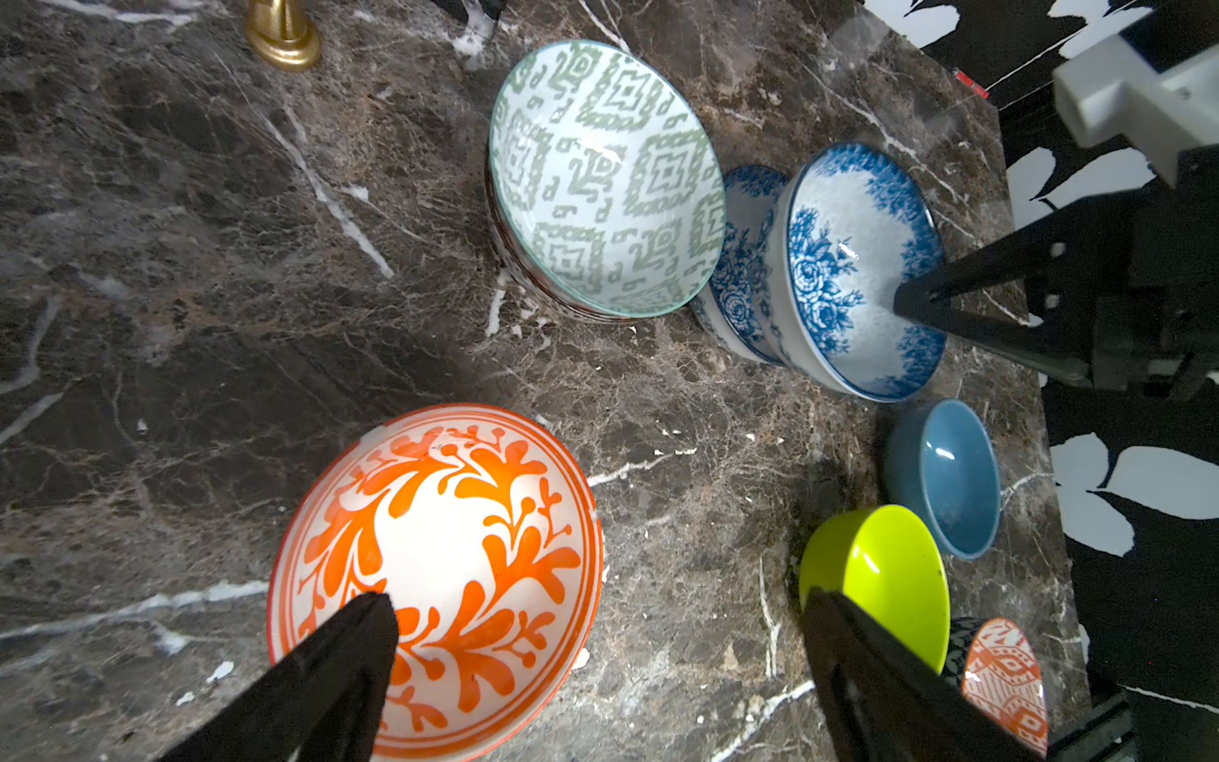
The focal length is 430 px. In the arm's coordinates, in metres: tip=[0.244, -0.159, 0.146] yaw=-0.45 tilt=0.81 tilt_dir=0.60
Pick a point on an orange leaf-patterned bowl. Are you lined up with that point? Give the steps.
Orange leaf-patterned bowl: at (435, 574)
Where the gripper would land if it went straight down: (480, 536)
Gap right in the picture ~ -0.019 m
Gap up in the picture ~ -0.014 m
Picture right, in the arm's axes = (cos(yaw), sin(yaw)) = (cos(-0.45), sin(-0.45)) = (0.900, -0.435)
Picture up, in the arm's axes = (-sin(yaw), cos(yaw)) = (0.435, 0.900)
Move = gap right * picture right + gap up * picture up = -0.019 * (0.900, -0.435) + (-0.014) * (0.435, 0.900) = (-0.023, -0.004) m
Goal = tip + move = (0.244, -0.159) + (-0.023, -0.004) = (0.221, -0.163) m
Distance to move = sqrt((-0.023)**2 + (-0.004)**2) = 0.023 m
Lined up (within 0.02 m)? 0.023 >= 0.02, so no
